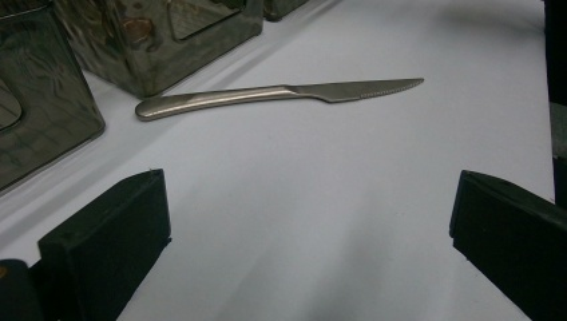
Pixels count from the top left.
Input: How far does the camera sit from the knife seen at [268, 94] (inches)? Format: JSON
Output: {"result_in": 8.6}
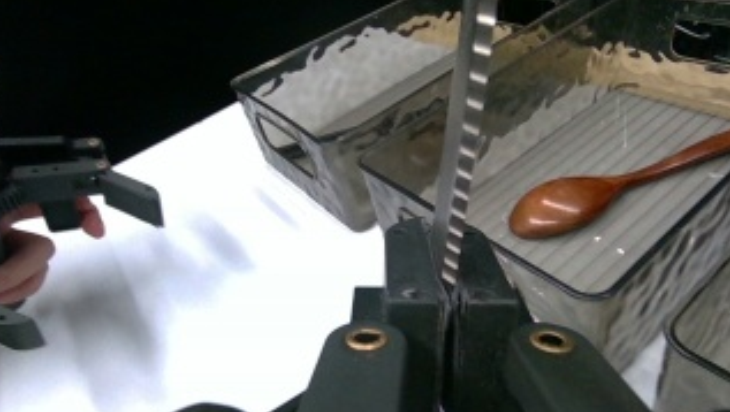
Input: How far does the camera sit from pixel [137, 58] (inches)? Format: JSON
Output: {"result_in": 38.7}
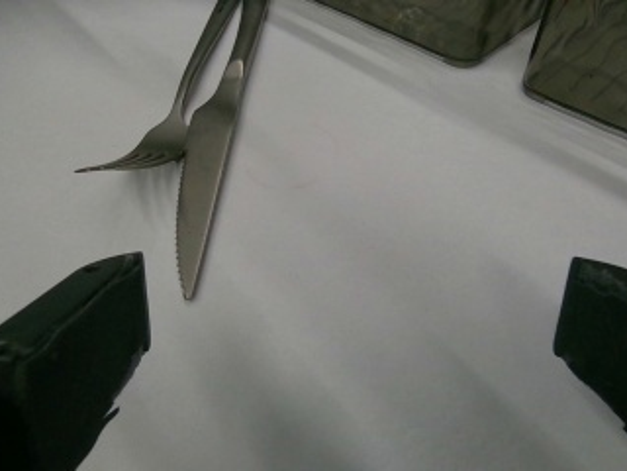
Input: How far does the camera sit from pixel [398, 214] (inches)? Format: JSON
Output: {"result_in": 5.9}
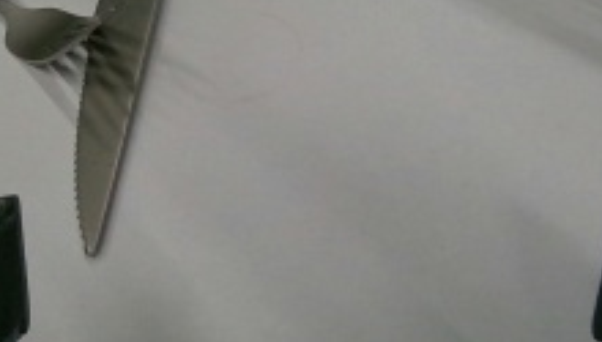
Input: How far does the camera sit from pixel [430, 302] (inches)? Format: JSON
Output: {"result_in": 4.9}
